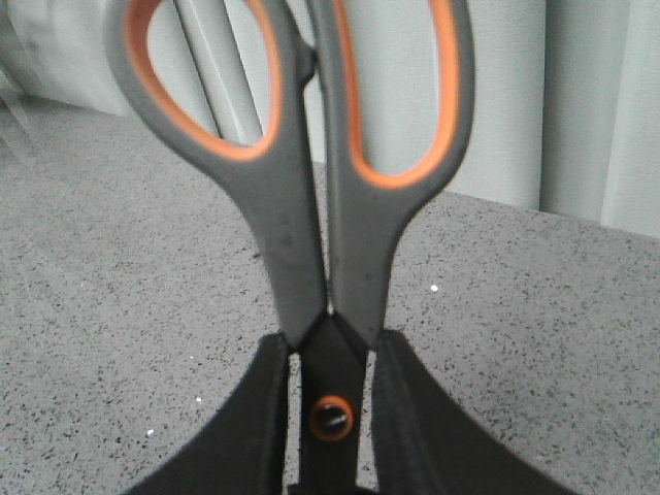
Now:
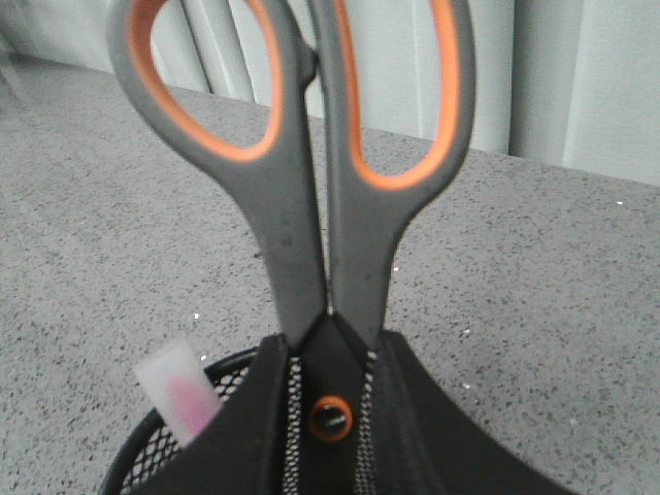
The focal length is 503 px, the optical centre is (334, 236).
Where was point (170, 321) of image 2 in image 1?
[172, 409]
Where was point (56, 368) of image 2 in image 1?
[44, 466]
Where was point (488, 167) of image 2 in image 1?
[519, 225]
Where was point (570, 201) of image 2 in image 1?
[615, 267]
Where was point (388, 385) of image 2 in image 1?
on the gripper
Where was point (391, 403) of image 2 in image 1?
on the gripper
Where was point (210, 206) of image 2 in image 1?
[218, 267]
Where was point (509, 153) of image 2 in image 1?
[540, 206]
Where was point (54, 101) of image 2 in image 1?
[60, 146]
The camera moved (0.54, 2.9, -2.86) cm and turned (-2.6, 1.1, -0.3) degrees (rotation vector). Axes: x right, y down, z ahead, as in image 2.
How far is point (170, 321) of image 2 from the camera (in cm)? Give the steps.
Match in image 1: (172, 409)
Lens distortion: small
With the camera's turn undone = (172, 409) rotated by (2.6, -1.1, 0.3) degrees = (163, 384)
Shift in y = 384 - 321 = 63 px
Pixels from centre = 384 - 236 = 148 px
Depth = (focal length × move down - pixels from centre × move ahead) / shift = (503 × 2.9 - 148 × (-2.86)) / 63 = (1458.7 - (-423.28)) / 63 = 1881.98 / 63 = 29.9 cm
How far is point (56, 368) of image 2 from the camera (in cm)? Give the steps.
Match in image 1: (44, 466)
Lens distortion: small
With the camera's turn undone = (44, 466) rotated by (2.6, -1.1, 0.3) degrees = (36, 440)
Shift in y = 440 - 368 = 72 px
Pixels from centre = 440 - 236 = 204 px
Depth = (focal length × move down - pixels from centre × move ahead) / shift = (503 × 2.9 - 204 × (-2.86)) / 72 = (1458.7 - (-583.44)) / 72 = 2042.14 / 72 = 28.4 cm
